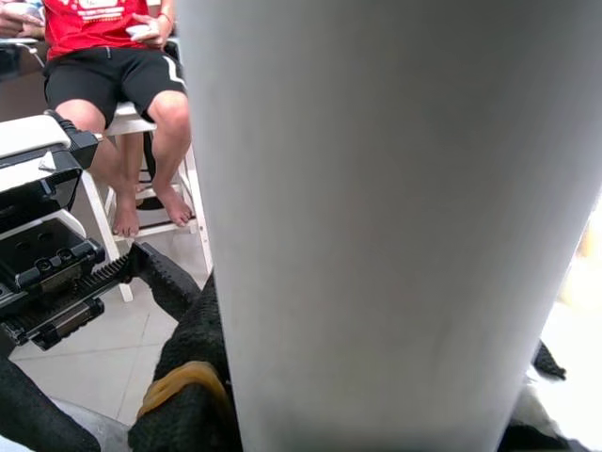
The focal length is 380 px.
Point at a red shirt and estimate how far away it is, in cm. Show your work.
Pixel: (78, 24)
Opposite edges: (45, 29), (133, 25)
Apparent size = sqrt((133 - 45)**2 + (29 - 25)**2) = 88 px
Actual size ~ 22.3 cm
Distance from the camera = focal length * actual size / apparent size = 380 * 22.3 / 88 = 96.3 cm
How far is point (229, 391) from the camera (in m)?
0.065
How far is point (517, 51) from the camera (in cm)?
3.5
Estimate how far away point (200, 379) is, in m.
0.063
